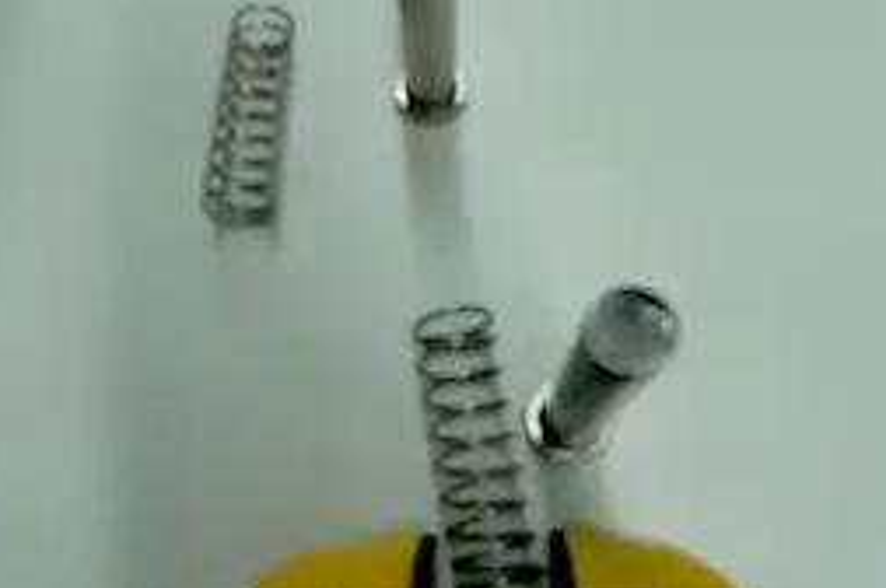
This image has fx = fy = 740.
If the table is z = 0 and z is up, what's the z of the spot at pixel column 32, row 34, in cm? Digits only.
0.0

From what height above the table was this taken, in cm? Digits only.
13.8

